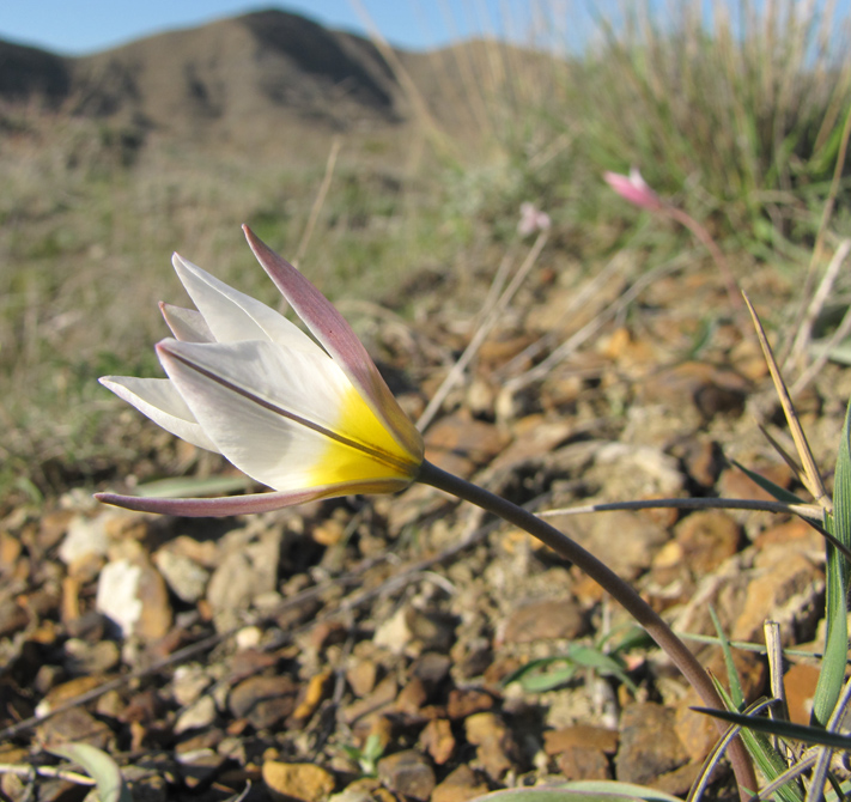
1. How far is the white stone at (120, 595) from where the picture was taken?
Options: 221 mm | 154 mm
221 mm
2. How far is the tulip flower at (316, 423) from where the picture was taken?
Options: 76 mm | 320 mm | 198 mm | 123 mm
123 mm
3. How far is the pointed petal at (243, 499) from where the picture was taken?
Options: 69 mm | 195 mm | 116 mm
116 mm
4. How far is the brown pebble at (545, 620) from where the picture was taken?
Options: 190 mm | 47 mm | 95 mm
190 mm
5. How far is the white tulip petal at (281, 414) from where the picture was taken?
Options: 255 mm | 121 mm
121 mm
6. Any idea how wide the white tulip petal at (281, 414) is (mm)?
15 mm
